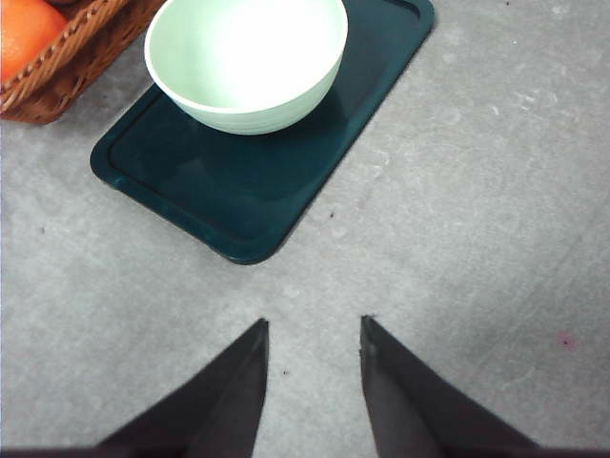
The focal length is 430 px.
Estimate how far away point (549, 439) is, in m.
0.23
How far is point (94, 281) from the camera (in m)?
0.29
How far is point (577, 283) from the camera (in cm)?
26.3
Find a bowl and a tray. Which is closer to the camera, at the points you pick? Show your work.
Bowl: pixel (246, 66), depth ~ 33.4 cm
Tray: pixel (238, 191), depth ~ 30.3 cm
Depths: 30.3 < 33.4
Answer: tray
